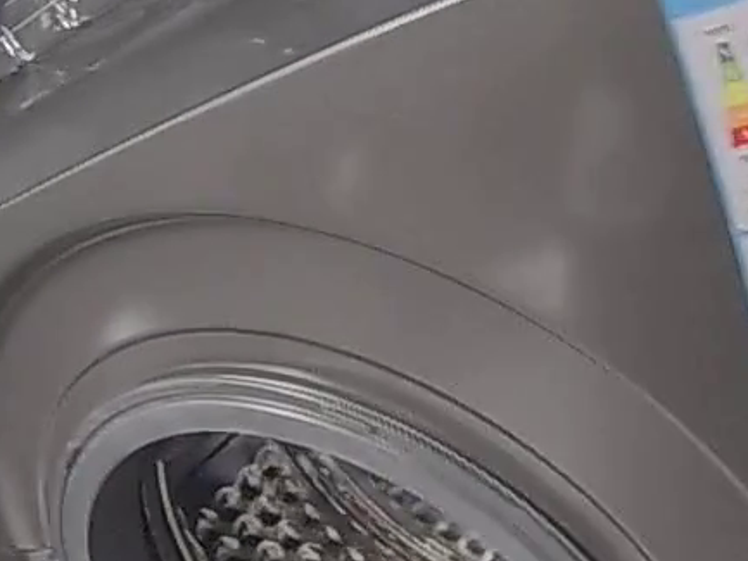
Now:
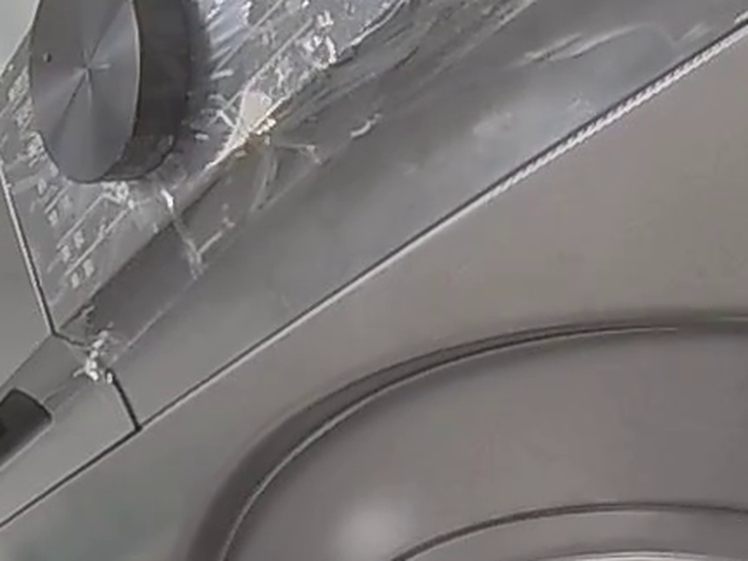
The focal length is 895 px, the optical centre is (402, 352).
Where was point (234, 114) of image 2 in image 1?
[12, 41]
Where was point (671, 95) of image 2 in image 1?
[271, 88]
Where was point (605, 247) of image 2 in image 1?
[231, 171]
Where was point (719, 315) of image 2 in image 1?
[295, 223]
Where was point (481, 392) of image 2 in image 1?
[163, 247]
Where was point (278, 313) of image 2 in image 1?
[35, 176]
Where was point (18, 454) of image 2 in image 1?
out of view
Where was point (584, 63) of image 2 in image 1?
[225, 57]
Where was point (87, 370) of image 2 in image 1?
out of view
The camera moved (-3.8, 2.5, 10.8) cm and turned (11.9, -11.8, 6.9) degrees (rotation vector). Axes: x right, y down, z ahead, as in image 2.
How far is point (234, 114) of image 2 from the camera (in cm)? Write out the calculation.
In image 1: (12, 41)
Lens distortion: too large to triangulate
Depth by eye ~ 20.1 cm
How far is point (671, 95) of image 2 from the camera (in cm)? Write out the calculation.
In image 1: (271, 88)
Lens distortion: too large to triangulate
Depth by eye ~ 15.3 cm
